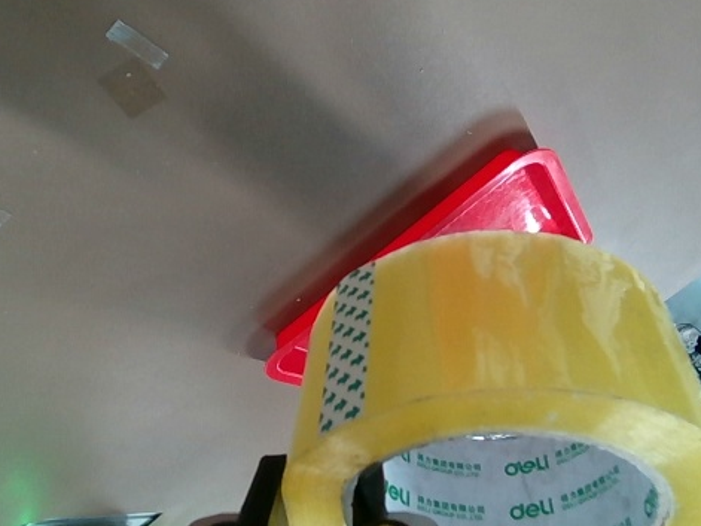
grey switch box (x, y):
no grey switch box in view
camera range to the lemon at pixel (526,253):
no lemon in this image
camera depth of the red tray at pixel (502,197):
536 millimeters
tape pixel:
(517,338)
